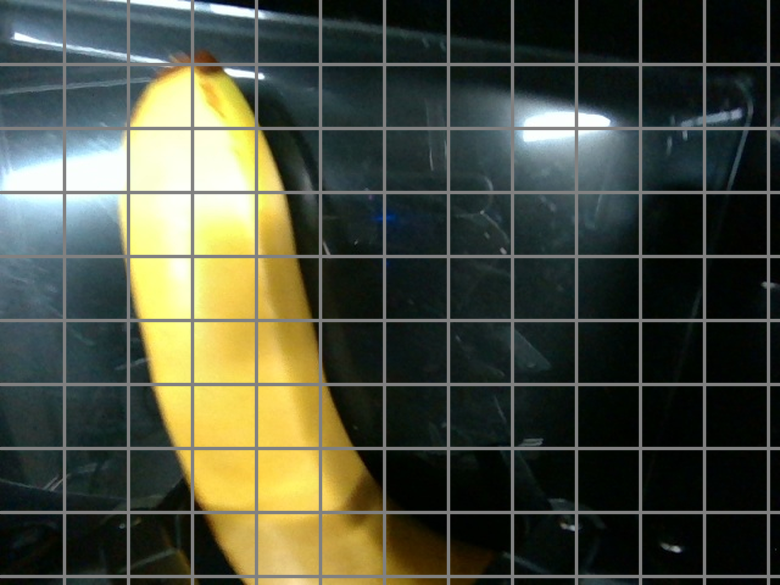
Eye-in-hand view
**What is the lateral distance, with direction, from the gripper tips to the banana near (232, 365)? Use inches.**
left by 0.9

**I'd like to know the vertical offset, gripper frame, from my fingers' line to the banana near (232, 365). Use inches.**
up by 2.1

